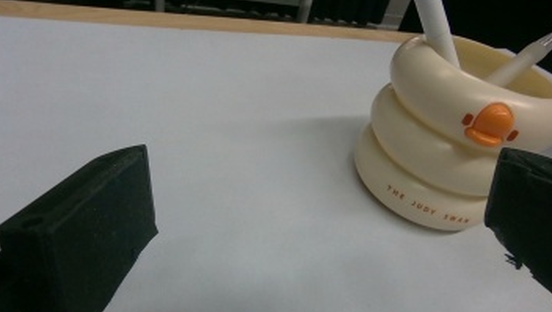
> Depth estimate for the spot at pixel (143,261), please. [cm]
16.5 cm
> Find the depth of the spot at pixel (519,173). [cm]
7.2 cm
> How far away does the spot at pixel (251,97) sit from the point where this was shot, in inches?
11.7 in
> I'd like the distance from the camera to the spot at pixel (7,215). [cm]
16.8 cm
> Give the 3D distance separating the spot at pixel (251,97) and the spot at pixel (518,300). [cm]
23.3 cm
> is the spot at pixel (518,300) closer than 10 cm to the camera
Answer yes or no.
no
